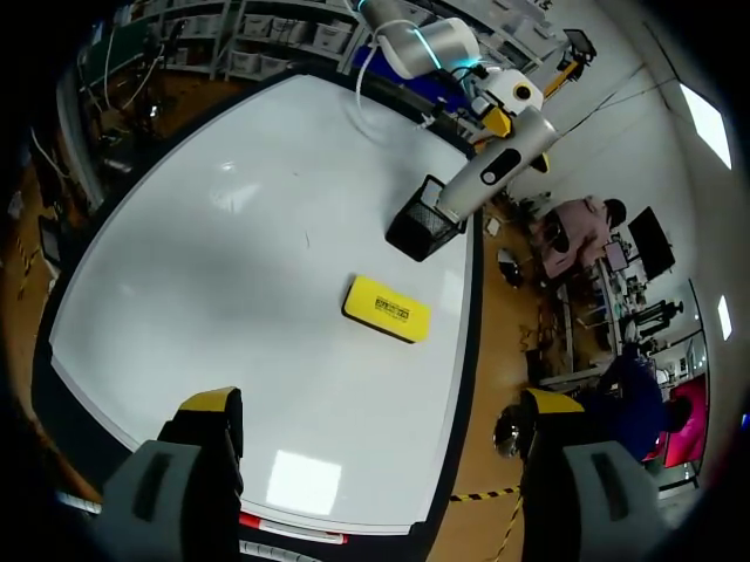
Vertical direction in the photo, the probe to the eraser: down.
Carrying the probe to the eraser means a horizontal move to the left in the frame.
